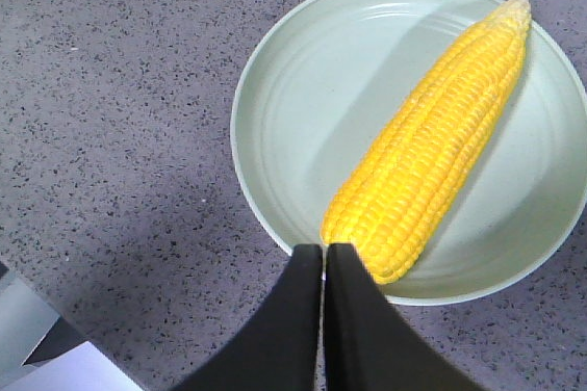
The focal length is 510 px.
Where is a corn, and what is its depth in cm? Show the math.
Pixel: (389, 208)
Edges: (400, 108), (477, 157)
Apparent size = sqrt((477 - 400)^2 + (157 - 108)^2) = 91 px
Physical size ≈ 4.6 cm
Depth = focal length * physical size / apparent size = 510 * 4.6 / 91 = 25.8 cm
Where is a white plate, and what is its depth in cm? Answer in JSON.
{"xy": [329, 75], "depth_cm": 31.5}
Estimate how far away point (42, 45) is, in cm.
33.4
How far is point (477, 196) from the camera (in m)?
0.288
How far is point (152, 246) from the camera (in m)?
0.285
